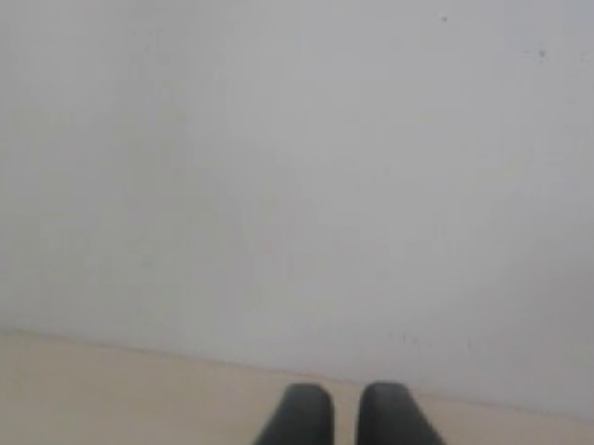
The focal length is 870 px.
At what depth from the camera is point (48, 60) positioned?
0.645 m

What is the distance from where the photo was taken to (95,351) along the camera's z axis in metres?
0.698

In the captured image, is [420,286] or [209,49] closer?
[209,49]

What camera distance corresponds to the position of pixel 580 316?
0.681 meters

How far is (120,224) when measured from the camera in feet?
2.226

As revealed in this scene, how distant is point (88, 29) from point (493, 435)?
0.424 metres

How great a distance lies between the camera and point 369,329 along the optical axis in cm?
69.3

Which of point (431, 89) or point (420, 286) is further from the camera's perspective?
point (420, 286)

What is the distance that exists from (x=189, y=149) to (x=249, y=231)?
3.02 inches

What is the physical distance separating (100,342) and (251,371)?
122mm

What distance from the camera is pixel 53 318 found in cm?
70.4

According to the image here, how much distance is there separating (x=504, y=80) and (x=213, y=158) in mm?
222

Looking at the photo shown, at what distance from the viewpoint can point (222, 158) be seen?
2.165ft

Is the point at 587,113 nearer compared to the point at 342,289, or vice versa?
the point at 587,113

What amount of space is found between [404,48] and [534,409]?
31.2 centimetres

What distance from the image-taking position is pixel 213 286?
2.262ft

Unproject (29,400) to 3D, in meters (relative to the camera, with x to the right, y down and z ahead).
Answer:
(-0.182, 0.122, 0.610)

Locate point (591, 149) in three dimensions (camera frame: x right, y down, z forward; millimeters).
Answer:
(219, -54, 643)

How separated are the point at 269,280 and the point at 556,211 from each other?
22.8 centimetres

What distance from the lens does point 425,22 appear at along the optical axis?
0.625m

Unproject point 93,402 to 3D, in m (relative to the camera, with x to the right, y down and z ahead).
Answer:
(-0.142, 0.126, 0.620)
